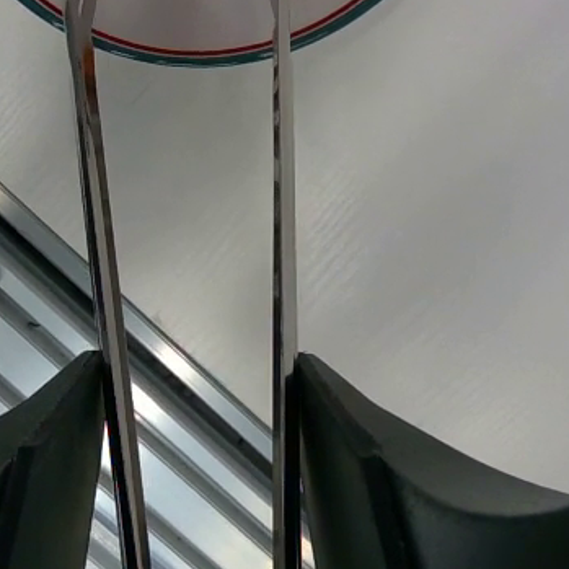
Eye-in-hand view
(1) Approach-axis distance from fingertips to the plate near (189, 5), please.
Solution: I'd say 5.8 inches.
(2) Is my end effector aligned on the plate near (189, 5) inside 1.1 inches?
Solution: Yes
